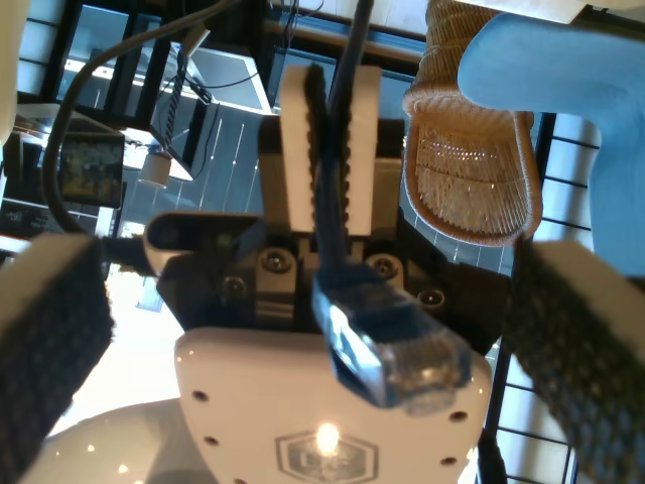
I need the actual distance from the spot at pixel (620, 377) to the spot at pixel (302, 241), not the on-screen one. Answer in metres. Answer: 0.092 m
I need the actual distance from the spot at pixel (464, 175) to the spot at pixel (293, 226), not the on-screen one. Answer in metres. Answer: 2.409 m
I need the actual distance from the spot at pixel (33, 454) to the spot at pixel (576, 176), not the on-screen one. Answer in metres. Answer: 3.171 m
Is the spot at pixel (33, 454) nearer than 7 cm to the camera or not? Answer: No
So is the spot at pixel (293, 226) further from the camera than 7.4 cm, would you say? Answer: Yes
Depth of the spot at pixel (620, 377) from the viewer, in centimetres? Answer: 8.9 cm
